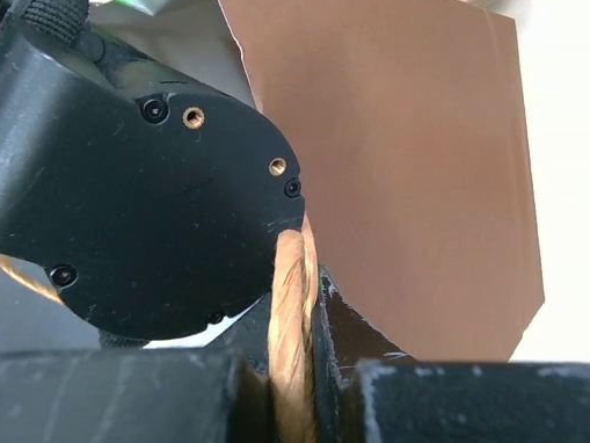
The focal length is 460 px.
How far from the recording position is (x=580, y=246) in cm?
37.7

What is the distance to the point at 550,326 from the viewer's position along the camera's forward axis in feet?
1.25

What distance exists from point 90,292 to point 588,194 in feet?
1.33

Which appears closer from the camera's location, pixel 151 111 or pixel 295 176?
pixel 151 111

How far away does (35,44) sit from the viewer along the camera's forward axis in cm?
7.8

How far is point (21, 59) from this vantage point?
0.255 ft

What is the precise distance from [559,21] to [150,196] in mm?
423

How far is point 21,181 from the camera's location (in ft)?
0.26

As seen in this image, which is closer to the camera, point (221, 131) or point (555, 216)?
point (221, 131)

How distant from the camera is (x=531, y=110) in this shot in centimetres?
38.5

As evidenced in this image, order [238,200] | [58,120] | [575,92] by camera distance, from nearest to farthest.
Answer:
[58,120]
[238,200]
[575,92]

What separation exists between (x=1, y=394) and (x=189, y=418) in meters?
0.01

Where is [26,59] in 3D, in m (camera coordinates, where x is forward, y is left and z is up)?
(0.077, 0.045, 0.027)

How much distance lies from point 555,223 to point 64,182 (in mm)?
400

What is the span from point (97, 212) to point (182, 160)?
19mm

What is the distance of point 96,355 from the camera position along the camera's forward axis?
0.04 m

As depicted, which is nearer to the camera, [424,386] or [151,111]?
[424,386]

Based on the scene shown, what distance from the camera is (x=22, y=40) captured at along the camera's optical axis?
80 millimetres

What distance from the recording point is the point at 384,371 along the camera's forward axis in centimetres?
3.3

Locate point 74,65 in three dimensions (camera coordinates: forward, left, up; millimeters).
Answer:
(79, 38, 27)

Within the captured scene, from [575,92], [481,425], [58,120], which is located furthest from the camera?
[575,92]

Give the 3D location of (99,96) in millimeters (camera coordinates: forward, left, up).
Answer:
(79, 33, 21)

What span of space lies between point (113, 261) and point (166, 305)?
0.057 feet
